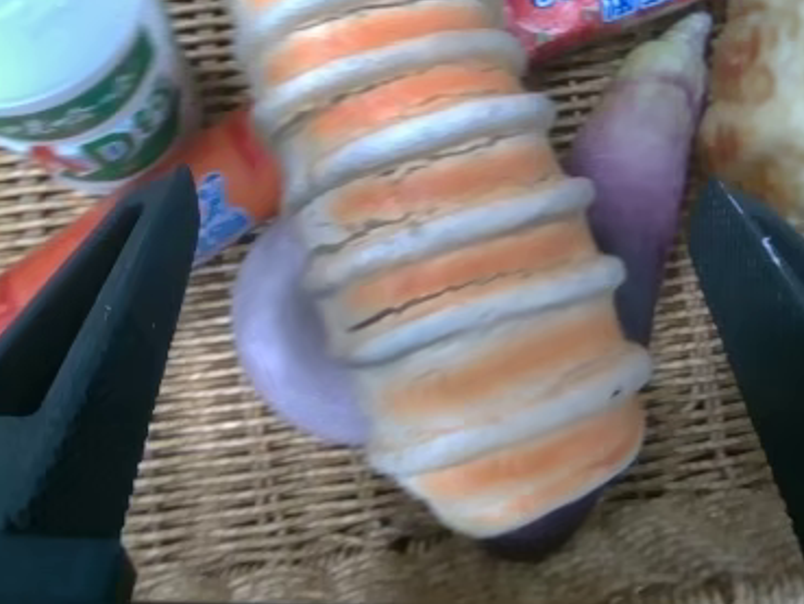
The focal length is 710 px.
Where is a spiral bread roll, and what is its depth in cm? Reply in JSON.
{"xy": [465, 280], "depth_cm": 13.7}
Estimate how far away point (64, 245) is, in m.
0.183
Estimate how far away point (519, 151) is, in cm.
14.4
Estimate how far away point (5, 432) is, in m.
0.075
